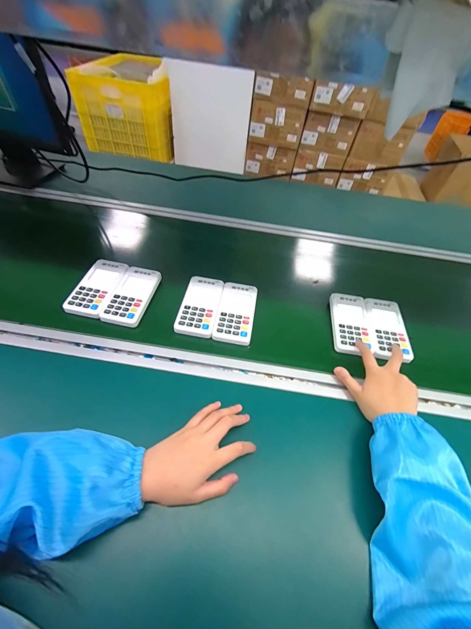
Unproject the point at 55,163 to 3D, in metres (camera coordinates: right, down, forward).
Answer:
(-0.536, -0.448, 0.805)

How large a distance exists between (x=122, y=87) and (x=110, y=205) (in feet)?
3.069

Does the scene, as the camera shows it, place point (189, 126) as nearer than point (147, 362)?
No

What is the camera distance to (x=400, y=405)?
389 mm

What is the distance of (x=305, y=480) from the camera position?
0.373 m

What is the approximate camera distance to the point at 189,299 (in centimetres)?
51.9

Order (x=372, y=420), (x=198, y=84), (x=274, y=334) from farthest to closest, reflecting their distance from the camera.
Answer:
(x=198, y=84), (x=274, y=334), (x=372, y=420)

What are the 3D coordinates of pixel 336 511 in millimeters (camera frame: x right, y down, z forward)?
(131, 254, 349)

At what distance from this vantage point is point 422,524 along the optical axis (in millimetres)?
297

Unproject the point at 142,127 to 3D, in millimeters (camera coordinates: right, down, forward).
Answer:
(-483, -966, 1396)

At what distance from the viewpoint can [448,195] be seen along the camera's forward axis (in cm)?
151.5

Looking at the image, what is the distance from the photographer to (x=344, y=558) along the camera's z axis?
1.046 ft

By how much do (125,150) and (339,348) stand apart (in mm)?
1630

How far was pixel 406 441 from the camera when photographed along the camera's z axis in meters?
0.337

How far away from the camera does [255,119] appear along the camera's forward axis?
4.725 feet

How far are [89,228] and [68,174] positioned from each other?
0.747 feet

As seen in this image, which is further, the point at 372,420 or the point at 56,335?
the point at 56,335

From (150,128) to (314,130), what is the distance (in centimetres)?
87.0

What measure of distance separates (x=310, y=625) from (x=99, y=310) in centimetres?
50.7

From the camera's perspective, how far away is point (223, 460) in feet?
1.095

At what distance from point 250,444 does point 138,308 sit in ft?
0.994

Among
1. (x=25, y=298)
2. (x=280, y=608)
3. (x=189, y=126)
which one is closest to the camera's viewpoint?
(x=280, y=608)

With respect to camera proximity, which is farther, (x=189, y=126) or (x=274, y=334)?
(x=189, y=126)
